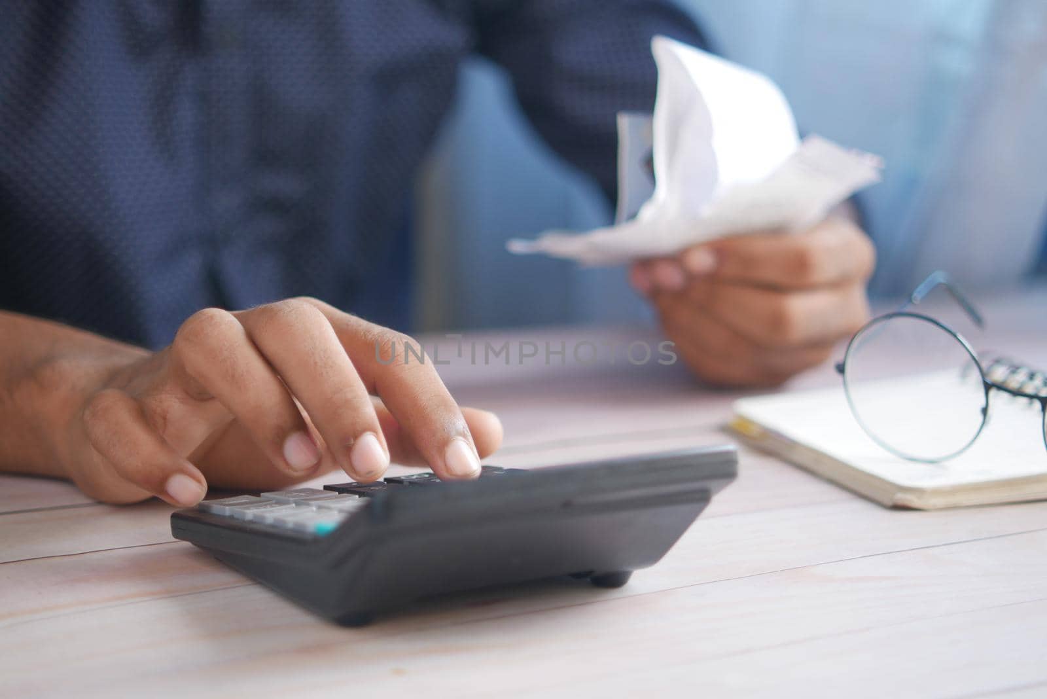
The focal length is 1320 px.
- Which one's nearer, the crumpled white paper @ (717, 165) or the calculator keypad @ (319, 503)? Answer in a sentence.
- When the crumpled white paper @ (717, 165) and the calculator keypad @ (319, 503) are compared by distance to the camera, the closer is the calculator keypad.
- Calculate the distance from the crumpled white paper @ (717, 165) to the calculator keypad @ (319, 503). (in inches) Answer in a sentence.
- Between the crumpled white paper @ (717, 165) and the calculator keypad @ (319, 503), the distance is 11 inches.
